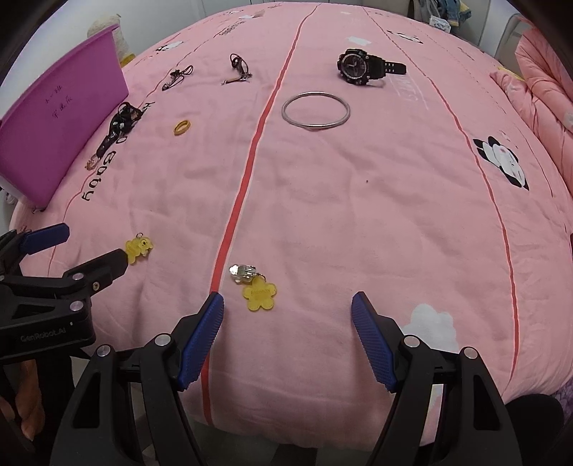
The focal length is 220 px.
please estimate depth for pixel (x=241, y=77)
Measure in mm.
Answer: 244
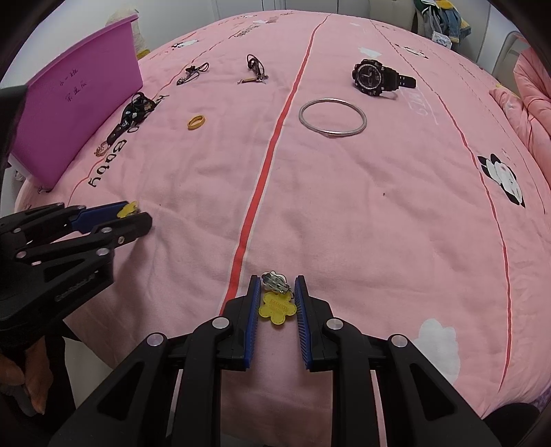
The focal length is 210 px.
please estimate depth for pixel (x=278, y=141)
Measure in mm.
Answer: 182
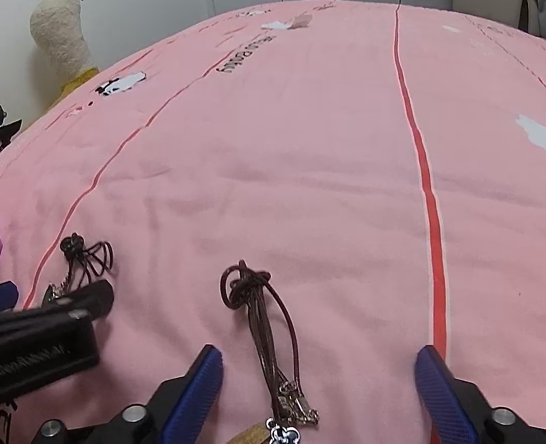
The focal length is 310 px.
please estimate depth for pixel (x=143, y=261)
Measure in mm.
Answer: 162
